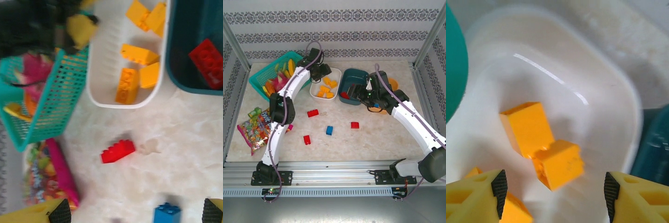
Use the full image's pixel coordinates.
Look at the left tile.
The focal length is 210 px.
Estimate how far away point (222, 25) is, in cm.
29.5
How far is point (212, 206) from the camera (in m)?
0.084
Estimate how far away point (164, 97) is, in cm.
32.4
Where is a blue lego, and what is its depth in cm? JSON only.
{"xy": [166, 220], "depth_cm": 30.6}
